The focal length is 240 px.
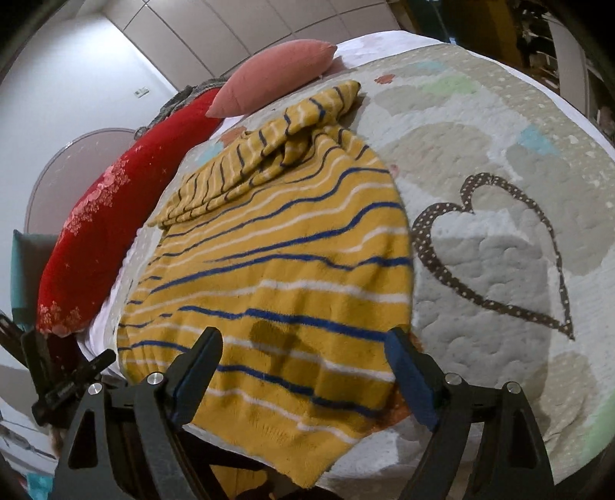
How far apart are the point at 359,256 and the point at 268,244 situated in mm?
90

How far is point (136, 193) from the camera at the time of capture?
53.6 cm

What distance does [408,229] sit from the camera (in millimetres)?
143

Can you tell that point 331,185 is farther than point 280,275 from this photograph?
Yes

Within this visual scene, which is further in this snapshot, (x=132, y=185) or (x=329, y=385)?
(x=132, y=185)

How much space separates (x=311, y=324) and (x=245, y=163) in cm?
24.4

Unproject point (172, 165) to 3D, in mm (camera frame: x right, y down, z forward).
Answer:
(-420, -320, 626)

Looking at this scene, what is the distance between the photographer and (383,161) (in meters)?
0.197

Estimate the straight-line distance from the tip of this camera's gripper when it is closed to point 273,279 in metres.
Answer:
0.040

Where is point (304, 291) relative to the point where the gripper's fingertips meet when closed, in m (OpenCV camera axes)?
(-0.001, -0.021, 0.007)

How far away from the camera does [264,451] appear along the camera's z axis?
4.90 inches

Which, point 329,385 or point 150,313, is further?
point 150,313

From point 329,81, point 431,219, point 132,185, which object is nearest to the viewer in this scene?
point 431,219

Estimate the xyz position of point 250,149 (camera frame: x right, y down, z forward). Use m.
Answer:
(-0.071, -0.155, 0.285)

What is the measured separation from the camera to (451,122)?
0.177m

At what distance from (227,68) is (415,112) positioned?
2310 mm

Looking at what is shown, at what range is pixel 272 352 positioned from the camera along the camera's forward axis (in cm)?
13.5

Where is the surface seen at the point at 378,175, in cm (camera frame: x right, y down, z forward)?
(5.8, -6.9, 16.7)

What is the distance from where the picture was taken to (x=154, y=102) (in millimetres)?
1479

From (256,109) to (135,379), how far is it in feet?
2.332

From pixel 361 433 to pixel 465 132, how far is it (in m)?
0.260

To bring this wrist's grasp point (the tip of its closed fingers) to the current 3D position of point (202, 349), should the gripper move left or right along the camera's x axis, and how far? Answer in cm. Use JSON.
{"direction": "left", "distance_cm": 4.3}

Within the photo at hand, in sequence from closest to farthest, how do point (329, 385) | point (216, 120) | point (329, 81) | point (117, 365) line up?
point (329, 385), point (117, 365), point (329, 81), point (216, 120)

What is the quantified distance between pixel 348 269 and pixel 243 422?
0.129 metres

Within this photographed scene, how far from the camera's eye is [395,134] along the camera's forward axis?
0.210m

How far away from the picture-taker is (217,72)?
159.5 cm

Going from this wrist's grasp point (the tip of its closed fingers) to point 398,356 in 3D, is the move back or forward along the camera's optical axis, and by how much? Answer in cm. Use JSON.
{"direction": "back", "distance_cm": 3.9}
